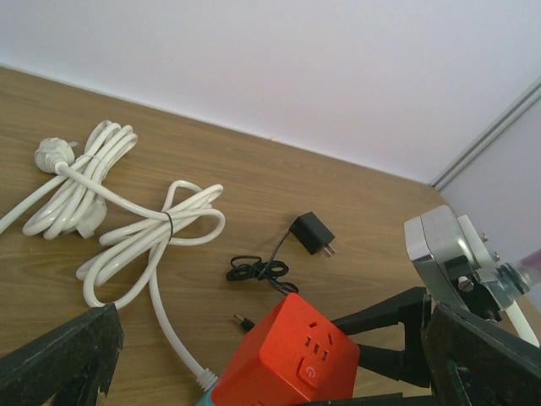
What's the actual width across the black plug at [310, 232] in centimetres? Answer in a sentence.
My estimate is 3.9 centimetres.

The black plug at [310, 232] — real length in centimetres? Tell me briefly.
Somewhere around 6.9 centimetres.

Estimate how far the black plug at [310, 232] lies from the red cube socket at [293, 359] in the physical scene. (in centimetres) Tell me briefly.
25.6 centimetres or so.

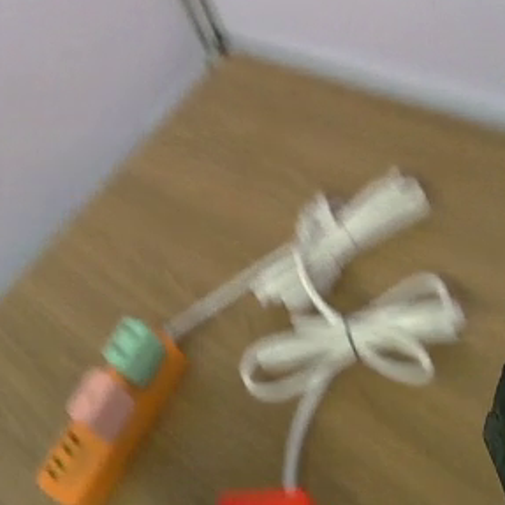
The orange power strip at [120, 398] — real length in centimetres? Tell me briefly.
Somewhere around 15.6 centimetres.

